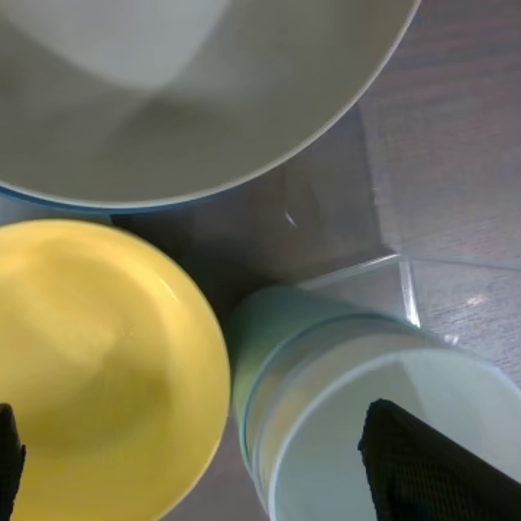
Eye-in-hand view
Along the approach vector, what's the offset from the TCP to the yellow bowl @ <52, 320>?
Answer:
0.090 metres
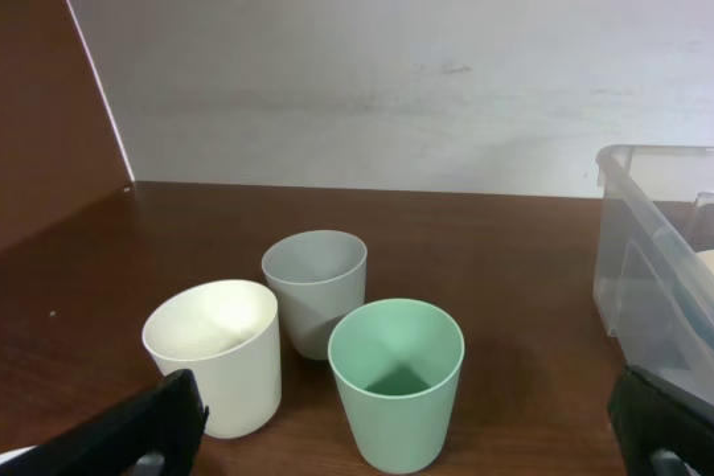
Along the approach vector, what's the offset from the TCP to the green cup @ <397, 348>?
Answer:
0.155 metres
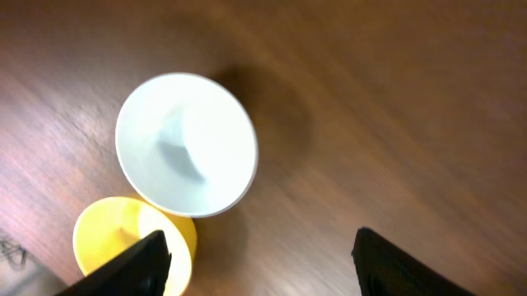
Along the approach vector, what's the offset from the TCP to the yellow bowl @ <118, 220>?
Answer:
0.153 metres
